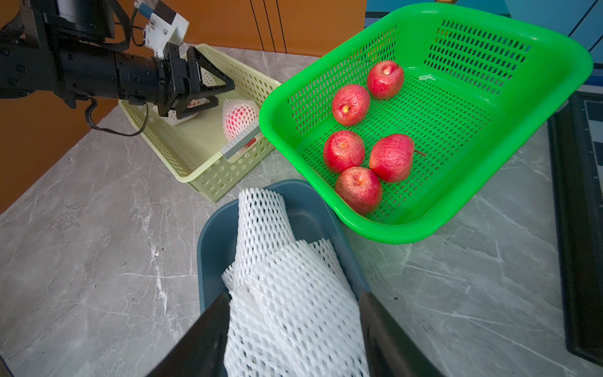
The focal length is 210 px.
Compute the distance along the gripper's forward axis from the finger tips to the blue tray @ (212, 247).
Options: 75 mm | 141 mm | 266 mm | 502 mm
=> 141 mm
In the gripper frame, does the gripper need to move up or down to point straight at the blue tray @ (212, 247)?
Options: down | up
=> down
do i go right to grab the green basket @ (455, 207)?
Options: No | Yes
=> Yes
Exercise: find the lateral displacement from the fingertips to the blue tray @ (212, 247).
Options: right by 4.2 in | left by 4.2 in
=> left by 4.2 in
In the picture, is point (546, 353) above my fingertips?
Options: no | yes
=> no
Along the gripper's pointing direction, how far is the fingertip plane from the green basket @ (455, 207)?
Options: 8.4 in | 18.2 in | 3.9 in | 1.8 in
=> 3.9 in
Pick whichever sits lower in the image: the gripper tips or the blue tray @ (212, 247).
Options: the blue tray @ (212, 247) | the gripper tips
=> the gripper tips
